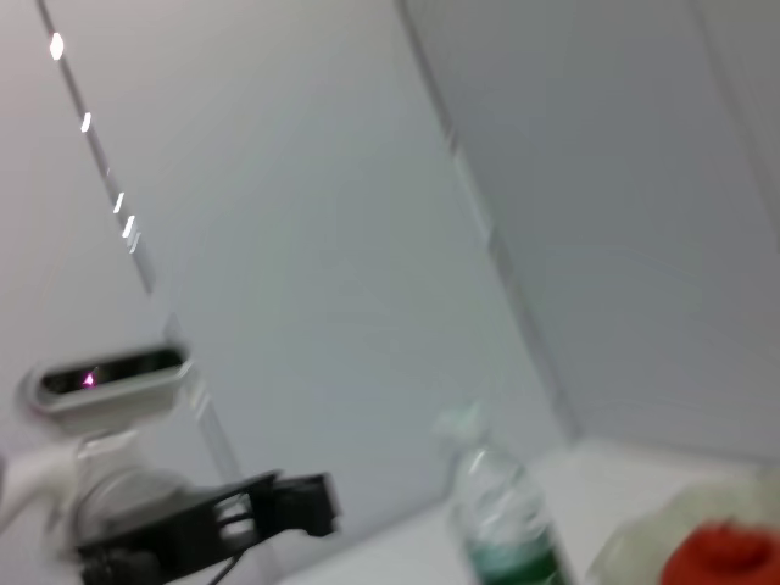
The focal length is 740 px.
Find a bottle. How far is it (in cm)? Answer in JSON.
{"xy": [501, 524], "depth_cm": 45.3}
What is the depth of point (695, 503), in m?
0.52
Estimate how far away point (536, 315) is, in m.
0.92
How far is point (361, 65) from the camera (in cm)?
91.1
